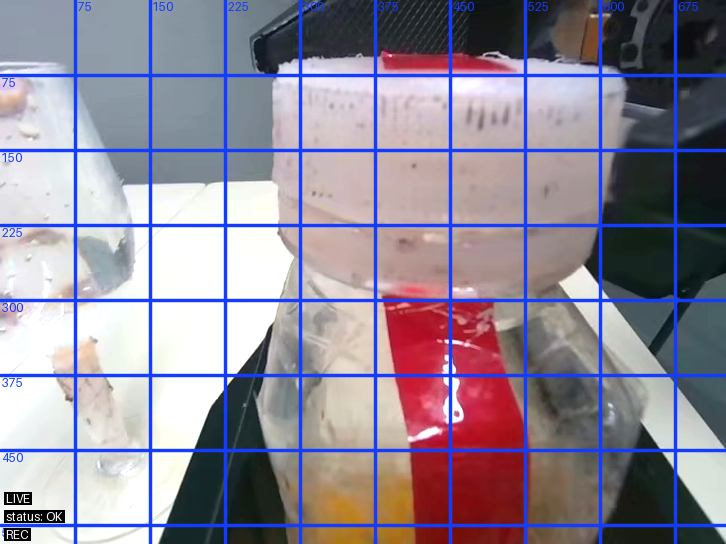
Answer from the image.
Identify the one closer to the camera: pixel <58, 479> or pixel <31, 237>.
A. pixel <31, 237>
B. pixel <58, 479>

A

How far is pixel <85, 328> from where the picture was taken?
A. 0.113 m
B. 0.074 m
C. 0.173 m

C

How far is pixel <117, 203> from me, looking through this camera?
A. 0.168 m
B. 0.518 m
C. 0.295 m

A

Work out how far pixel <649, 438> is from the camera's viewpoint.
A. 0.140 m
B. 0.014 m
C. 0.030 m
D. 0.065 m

D

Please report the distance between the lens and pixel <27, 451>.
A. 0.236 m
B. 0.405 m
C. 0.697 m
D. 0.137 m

A

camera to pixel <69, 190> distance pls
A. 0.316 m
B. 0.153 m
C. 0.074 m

B

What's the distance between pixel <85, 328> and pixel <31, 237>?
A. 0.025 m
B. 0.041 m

B

